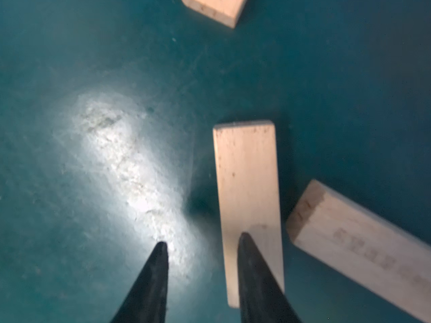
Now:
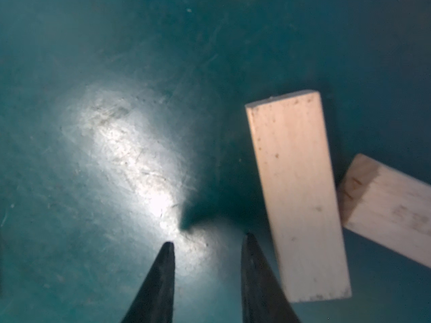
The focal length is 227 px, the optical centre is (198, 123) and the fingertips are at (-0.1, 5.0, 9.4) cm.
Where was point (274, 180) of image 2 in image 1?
[229, 196]
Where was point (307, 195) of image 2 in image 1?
[255, 213]
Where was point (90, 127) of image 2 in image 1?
[79, 133]
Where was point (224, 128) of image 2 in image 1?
[197, 145]
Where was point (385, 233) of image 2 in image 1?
[327, 252]
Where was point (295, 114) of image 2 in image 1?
[252, 141]
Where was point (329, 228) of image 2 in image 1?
[271, 244]
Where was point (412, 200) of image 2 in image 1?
[351, 225]
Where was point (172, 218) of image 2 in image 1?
[145, 222]
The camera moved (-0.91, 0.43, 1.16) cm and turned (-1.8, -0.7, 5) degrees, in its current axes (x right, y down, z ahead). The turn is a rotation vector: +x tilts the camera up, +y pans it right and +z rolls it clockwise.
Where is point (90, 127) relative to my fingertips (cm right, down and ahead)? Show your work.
Same point in image 1: (79, 133)
Lens distortion: small
With the camera's turn undone = (79, 133) rotated by (1.8, 0.7, -5) degrees = (84, 136)
Disparity in y = 136 - 127 = 9 px, too small to triangulate
Depth by eye ~ 10.3 cm
Right of the camera = (x - centre x) * depth / focal length = (90 - 198) * 10.3 / 227 = -4.9 cm
Down from the camera = (y - centre y) * depth / focal length = (127 - 123) * 10.3 / 227 = 0.2 cm
Offset = (right, down, depth) - fingertips = (-4.9, 0.2, 10.3) - (-0.1, 5.0, 9.4) = (-4.8, -4.8, 0.9) cm
Is that point where the fingertips would close? no
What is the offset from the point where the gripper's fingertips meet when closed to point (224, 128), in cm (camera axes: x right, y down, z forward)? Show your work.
Same point in image 1: (197, 145)
Lens distortion: small
With the camera's turn undone = (197, 145) rotated by (1.8, 0.7, -5) degrees = (201, 138)
Disparity in x = 201 - 224 = -23 px
Pixels from centre = 201 - 198 = 3 px
Depth = (focal length * move right - pixels from centre * move ahead) / disparity = (227 * (-0.91) - 3 * 1.16) / (-23) = (-206.57 - 3.48) / (-23) = -210.05 / (-23) = 9.1 cm
Right of the camera = (x - centre x) * depth / focal length = (224 - 198) * 9.1 / 227 = 1.0 cm
Down from the camera = (y - centre y) * depth / focal length = (128 - 123) * 9.1 / 227 = 0.2 cm
Offset = (right, down, depth) - fingertips = (1.0, 0.2, 9.1) - (-0.1, 5.0, 9.4) = (1.1, -4.8, -0.3) cm
Is that point where the fingertips would close? no
